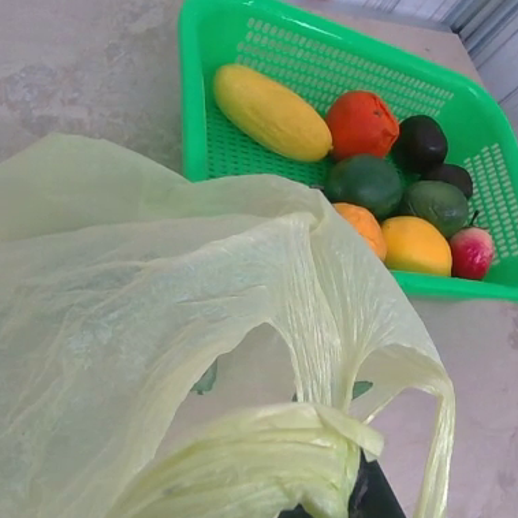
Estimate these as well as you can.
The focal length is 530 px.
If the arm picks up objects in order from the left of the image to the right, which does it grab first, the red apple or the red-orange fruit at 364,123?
the red-orange fruit
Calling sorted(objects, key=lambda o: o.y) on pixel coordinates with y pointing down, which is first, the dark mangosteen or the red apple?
the dark mangosteen
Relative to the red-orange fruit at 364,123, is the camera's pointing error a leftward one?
yes
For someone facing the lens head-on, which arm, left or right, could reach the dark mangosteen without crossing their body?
left
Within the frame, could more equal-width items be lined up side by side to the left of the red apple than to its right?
yes
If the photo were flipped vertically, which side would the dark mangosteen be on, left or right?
right
